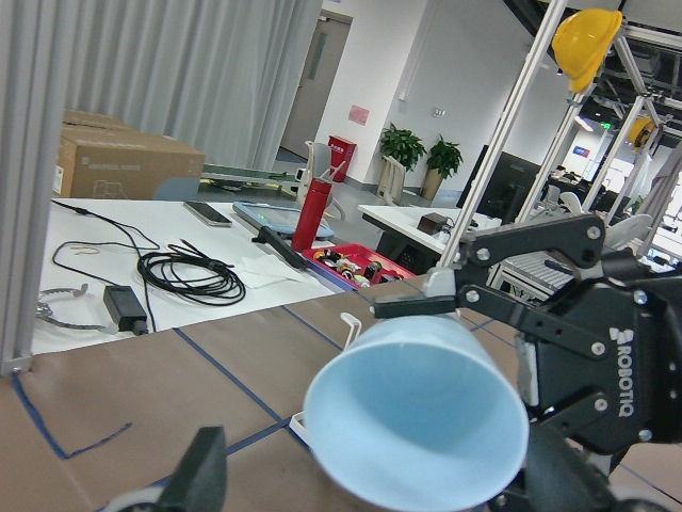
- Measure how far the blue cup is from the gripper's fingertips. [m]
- 0.046 m.
